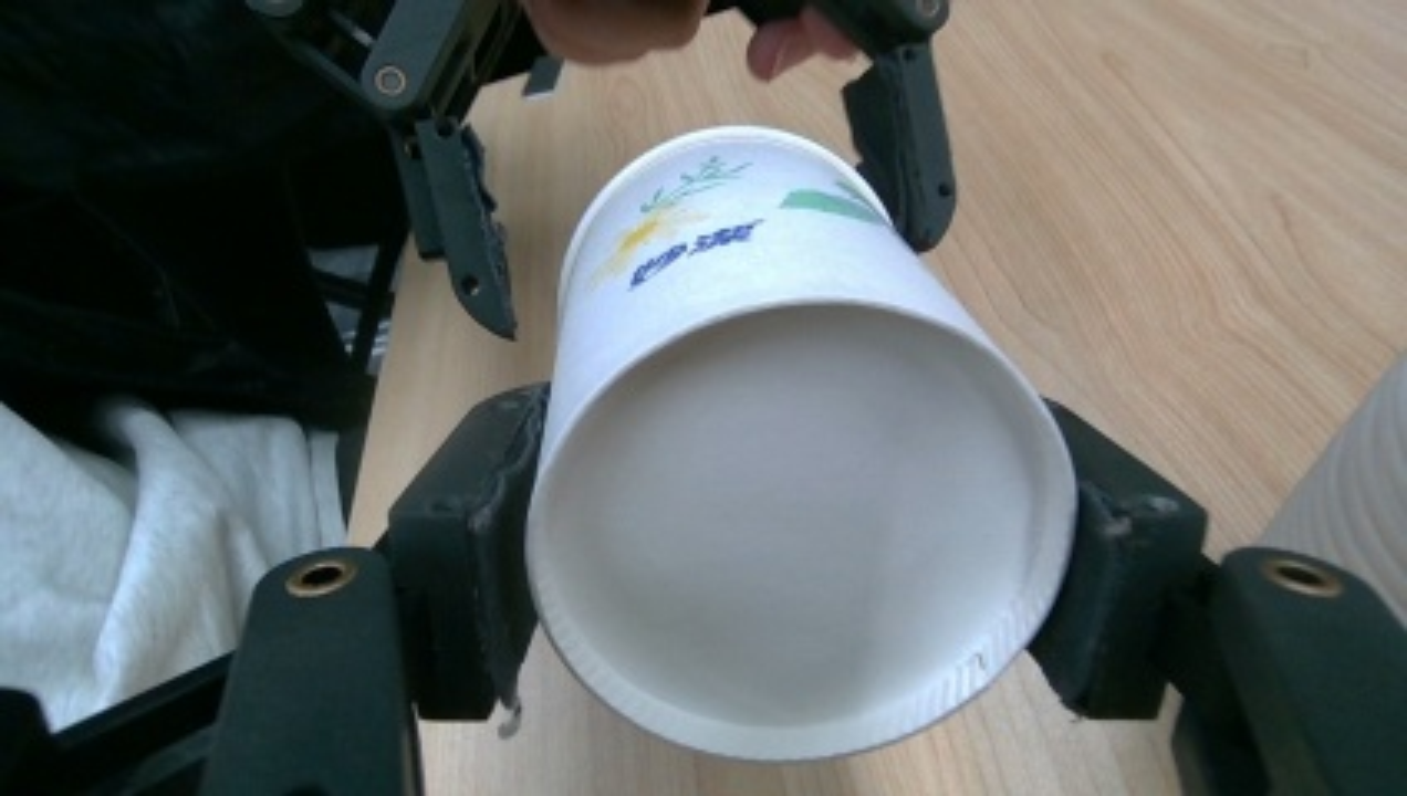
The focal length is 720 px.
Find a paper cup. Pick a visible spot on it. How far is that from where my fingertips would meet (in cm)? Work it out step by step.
Where the fingertips would meet: at (758, 439), depth ≈ 11.2 cm
Paper cup: at (804, 515), depth ≈ 7.0 cm
Ahead = object depth - fingertip depth = 7.0 - 11.2 = -4.2 cm
Right of the fingertips ≈ 0.1 cm
Down from the fingertips ≈ 0.5 cm
Straight-line distance = √(ahead² + right² + down²) = √((-4.2)² + 0.1² + 0.5²) = 4.2 cm
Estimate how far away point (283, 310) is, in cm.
36.0
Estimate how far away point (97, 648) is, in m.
0.208
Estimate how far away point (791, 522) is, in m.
0.070
